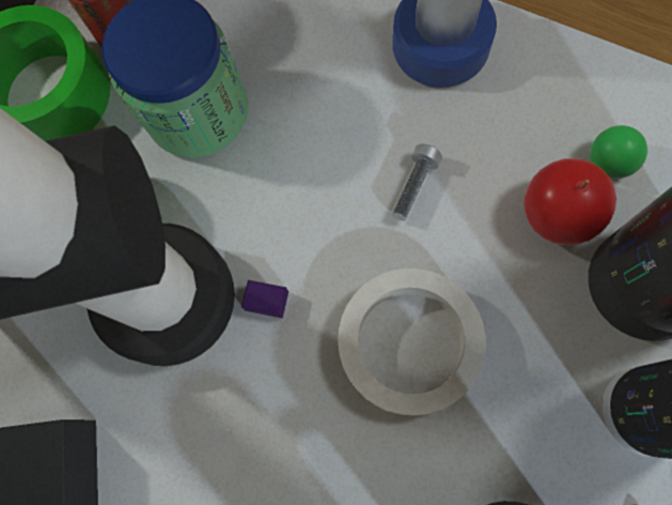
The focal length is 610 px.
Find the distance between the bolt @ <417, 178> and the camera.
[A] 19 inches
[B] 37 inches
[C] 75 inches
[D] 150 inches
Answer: A
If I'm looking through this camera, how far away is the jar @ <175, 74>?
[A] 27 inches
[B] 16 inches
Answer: B
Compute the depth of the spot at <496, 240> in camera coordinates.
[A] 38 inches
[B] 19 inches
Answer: B
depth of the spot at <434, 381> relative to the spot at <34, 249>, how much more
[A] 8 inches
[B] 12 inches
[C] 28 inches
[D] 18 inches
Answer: A
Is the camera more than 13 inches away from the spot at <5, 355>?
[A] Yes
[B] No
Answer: A
